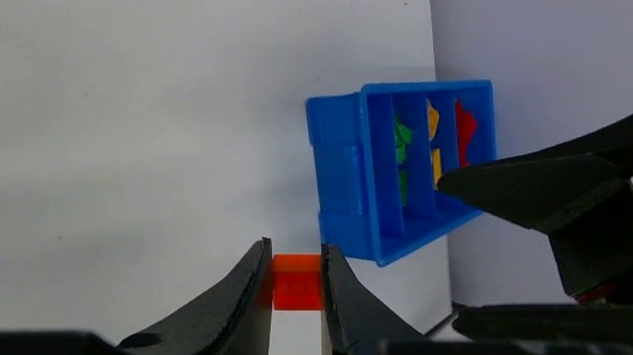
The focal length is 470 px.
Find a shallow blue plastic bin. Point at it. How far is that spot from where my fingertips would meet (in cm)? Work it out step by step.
Where the fingertips would meet: pixel (297, 249), depth ≈ 14.9 cm
Shallow blue plastic bin: pixel (364, 214), depth ≈ 51.4 cm
Ahead = object depth − fingertip depth = 51.4 − 14.9 = 36.5 cm
Right of the fingertips ≈ 5.8 cm
Down from the fingertips ≈ 0.6 cm
Total distance = √(ahead² + right² + down²) = √(36.5² + 5.8² + 0.6²) = 37.0 cm
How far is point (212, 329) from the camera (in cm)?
7.9
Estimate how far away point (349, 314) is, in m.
0.09
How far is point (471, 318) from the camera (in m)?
0.18
